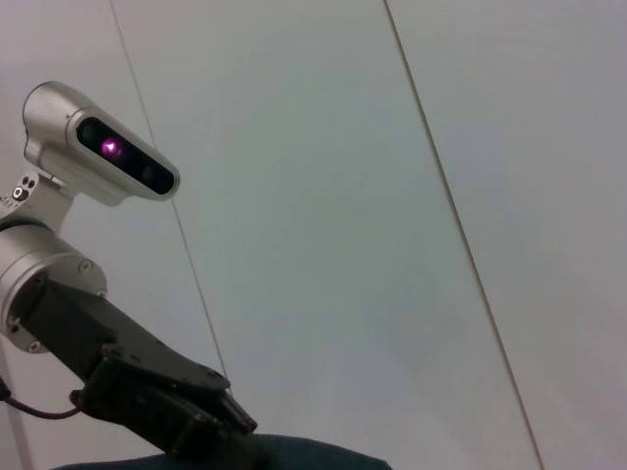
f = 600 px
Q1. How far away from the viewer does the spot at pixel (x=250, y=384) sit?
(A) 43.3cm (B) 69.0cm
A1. B

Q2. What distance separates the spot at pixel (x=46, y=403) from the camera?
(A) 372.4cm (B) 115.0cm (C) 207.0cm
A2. B

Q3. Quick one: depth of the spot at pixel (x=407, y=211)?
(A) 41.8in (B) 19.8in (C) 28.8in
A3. B

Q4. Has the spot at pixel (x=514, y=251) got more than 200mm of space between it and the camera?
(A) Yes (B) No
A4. A

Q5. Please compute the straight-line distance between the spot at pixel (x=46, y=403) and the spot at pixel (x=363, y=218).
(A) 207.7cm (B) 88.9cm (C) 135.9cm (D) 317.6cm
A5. B

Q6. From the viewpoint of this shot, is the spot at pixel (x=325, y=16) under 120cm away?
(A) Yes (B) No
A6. A

